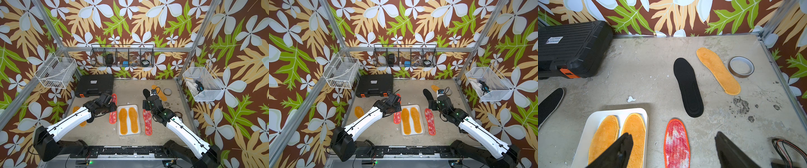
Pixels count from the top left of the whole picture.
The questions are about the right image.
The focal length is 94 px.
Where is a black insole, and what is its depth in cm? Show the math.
Pixel: (688, 87)
Edges: (679, 57), (697, 116)
Apparent size = √((697 - 679)² + (116 - 57)²) = 62 px
True size ≈ 23.7 cm
Depth = focal length × true size / apparent size = 94 × 23.7 / 62 = 35.9 cm
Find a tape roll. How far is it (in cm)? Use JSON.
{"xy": [740, 66], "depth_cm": 37.7}
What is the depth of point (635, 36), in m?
0.52
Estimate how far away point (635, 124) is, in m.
0.30
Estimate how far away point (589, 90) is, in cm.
38.0
